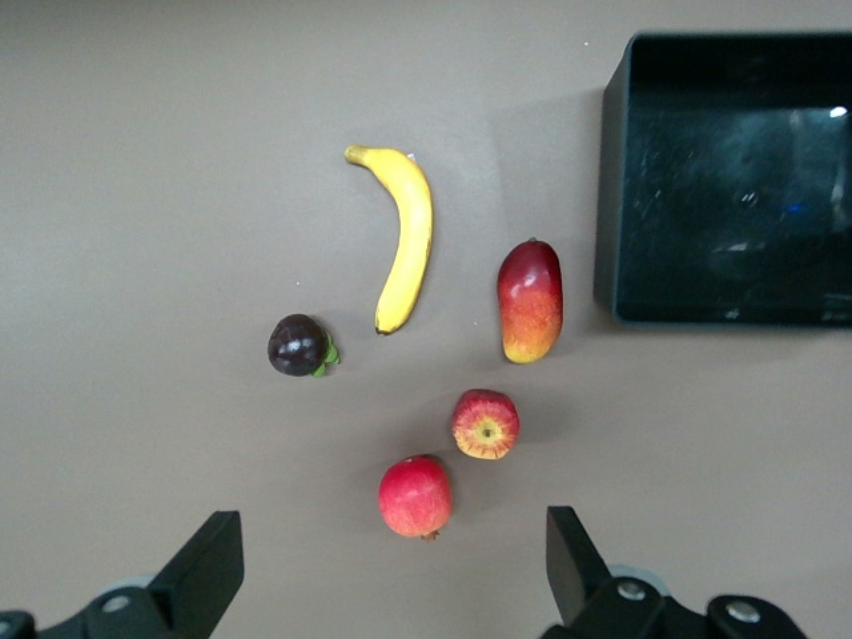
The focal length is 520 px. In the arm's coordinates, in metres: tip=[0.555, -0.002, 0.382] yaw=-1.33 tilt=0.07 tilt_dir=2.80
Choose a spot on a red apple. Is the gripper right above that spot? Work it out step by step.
Red apple: pixel (486, 422)
Going straight down, the gripper lands at: (435, 329)
Gap right in the image ≈ 0.050 m
Gap up in the image ≈ -0.080 m
Image right, in the arm's axes = (cos(yaw), sin(yaw)) = (cos(-1.33), sin(-1.33)) = (0.238, -0.971)
Image up, in the arm's axes = (-sin(yaw), cos(yaw)) = (0.971, 0.238)
Move = gap right × image right + gap up × image up = 0.050 × (0.238, -0.971) + (-0.080) × (0.971, 0.238) = (-0.066, -0.068) m
Target = tip + move = (0.555, -0.002) + (-0.066, -0.068) = (0.489, -0.070) m
Distance to move = √((-0.066)² + (-0.068)²) = 0.095 m
Lined up (within 0.02 m)? 0.095 ≥ 0.02, so no
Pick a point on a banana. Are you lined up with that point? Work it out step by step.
Banana: pixel (394, 169)
Going straight down, the gripper lands at: (435, 329)
Gap right in the image ≈ -0.037 m
Gap up in the image ≈ 0.161 m
Image right, in the arm's axes = (cos(yaw), sin(yaw)) = (cos(-1.33), sin(-1.33)) = (0.238, -0.971)
Image up, in the arm's axes = (-sin(yaw), cos(yaw)) = (0.971, 0.238)
Move = gap right × image right + gap up × image up = -0.037 × (0.238, -0.971) + 0.161 × (0.971, 0.238) = (0.148, 0.074) m
Target = tip + move = (0.555, -0.002) + (0.148, 0.074) = (0.703, 0.072) m
Distance to move = √(0.148² + 0.074²) = 0.165 m
Lined up (within 0.02 m)? 0.165 ≥ 0.02, so no
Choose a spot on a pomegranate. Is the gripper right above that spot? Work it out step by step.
Pomegranate: pixel (416, 495)
Going straight down, the gripper lands at: (435, 329)
Gap right in the image ≈ -0.020 m
Gap up in the image ≈ -0.157 m
Image right, in the arm's axes = (cos(yaw), sin(yaw)) = (cos(-1.33), sin(-1.33)) = (0.238, -0.971)
Image up, in the arm's axes = (-sin(yaw), cos(yaw)) = (0.971, 0.238)
Move = gap right × image right + gap up × image up = -0.020 × (0.238, -0.971) + (-0.157) × (0.971, 0.238) = (-0.157, -0.018) m
Target = tip + move = (0.555, -0.002) + (-0.157, -0.018) = (0.398, -0.020) m
Distance to move = √((-0.157)² + (-0.018)²) = 0.158 m
Lined up (within 0.02 m)? 0.158 ≥ 0.02, so no
